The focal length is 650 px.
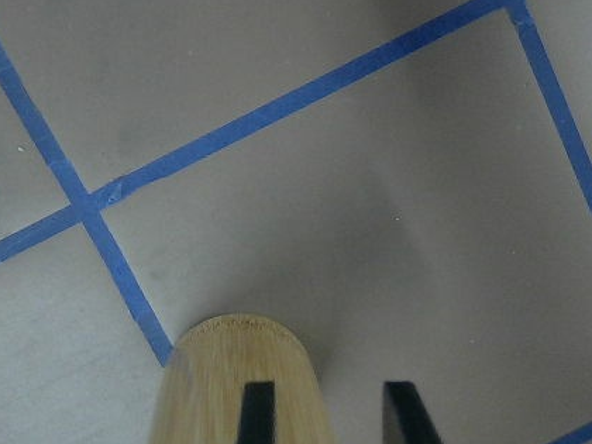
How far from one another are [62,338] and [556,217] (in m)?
0.264

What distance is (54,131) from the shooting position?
1.024 feet

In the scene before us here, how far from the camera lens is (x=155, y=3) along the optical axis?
0.995ft

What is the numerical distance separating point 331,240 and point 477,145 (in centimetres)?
8.9

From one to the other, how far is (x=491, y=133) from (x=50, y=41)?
0.222 meters

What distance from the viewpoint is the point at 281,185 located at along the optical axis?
12.92 inches

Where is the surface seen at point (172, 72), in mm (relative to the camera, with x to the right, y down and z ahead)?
(-60, -72, 311)

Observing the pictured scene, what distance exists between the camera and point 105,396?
344mm

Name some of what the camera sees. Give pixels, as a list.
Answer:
- bamboo cup (237, 399)

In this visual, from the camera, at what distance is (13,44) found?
30.1cm

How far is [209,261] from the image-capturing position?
0.333m

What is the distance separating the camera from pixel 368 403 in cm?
35.9

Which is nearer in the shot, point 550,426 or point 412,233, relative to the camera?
point 412,233

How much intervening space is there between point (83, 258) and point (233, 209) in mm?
79

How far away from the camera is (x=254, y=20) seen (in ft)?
1.015

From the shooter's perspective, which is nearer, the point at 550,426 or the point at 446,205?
the point at 446,205

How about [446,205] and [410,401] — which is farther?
[446,205]

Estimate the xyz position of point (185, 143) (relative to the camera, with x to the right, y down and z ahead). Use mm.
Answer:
(-55, -39, 319)
